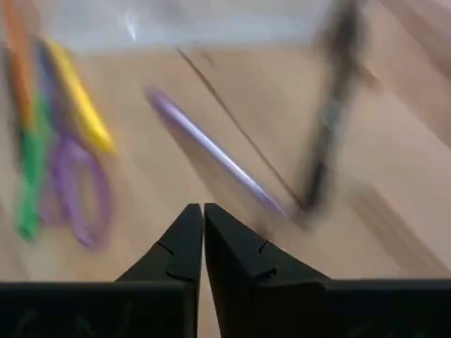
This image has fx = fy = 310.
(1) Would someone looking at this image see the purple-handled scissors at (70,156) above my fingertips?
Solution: Yes.
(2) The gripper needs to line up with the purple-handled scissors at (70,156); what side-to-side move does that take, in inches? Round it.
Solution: Left 4 in.
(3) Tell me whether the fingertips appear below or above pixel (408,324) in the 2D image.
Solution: Above.
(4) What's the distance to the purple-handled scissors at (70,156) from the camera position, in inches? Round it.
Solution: Around 11 in.
